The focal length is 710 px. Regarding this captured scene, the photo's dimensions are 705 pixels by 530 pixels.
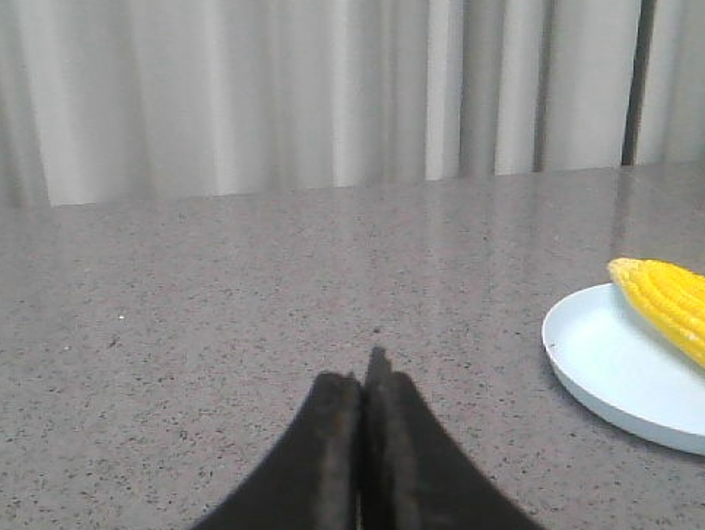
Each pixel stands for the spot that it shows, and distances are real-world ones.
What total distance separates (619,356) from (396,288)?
180 mm

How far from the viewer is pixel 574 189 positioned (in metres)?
0.786

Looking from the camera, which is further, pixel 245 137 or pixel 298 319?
pixel 245 137

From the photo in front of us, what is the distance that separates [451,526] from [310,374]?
0.384 m

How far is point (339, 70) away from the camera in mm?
766

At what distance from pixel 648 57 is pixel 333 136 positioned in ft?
1.226

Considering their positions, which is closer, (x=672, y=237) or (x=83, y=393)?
(x=83, y=393)

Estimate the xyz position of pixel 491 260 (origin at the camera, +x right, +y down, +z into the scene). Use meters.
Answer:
(0.119, -0.004, 0.611)

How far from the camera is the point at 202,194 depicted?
80.4cm

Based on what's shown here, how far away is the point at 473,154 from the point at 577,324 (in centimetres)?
40.1

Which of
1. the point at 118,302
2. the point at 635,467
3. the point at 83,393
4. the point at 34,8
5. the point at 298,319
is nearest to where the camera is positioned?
the point at 635,467

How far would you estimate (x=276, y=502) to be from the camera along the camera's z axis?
0.078m

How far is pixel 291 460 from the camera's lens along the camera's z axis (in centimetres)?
8.8

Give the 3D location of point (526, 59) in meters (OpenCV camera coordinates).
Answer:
(0.194, -0.230, 0.796)

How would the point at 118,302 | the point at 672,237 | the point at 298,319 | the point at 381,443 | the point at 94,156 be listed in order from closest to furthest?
1. the point at 381,443
2. the point at 298,319
3. the point at 118,302
4. the point at 672,237
5. the point at 94,156

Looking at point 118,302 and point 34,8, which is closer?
point 118,302

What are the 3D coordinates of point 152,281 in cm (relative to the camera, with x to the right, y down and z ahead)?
(-16.4, 1.3, 59.1)

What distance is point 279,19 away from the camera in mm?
755

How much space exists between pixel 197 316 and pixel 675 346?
33.0cm

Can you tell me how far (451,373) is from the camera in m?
0.449

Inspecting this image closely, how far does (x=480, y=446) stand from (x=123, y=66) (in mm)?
569

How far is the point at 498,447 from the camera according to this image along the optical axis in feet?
1.252

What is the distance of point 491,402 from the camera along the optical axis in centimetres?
41.8
